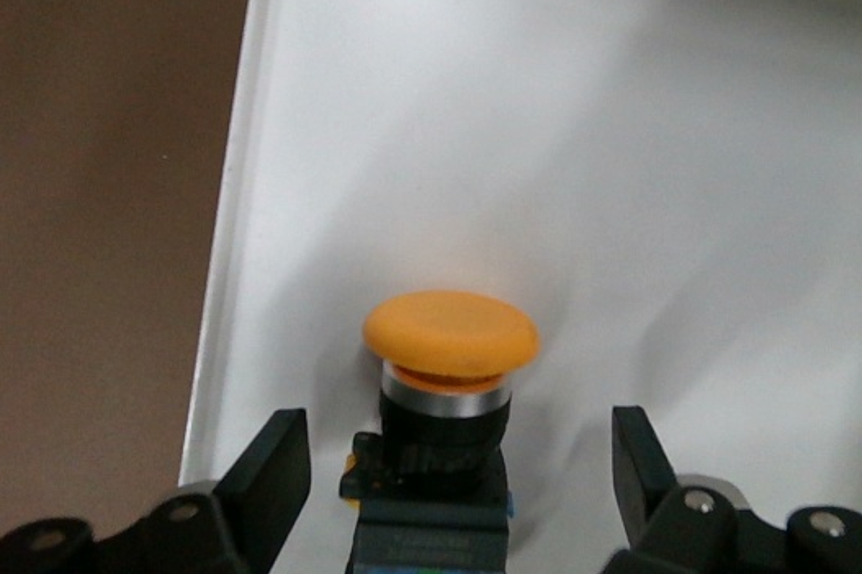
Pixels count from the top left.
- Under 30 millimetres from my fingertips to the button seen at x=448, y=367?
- nope
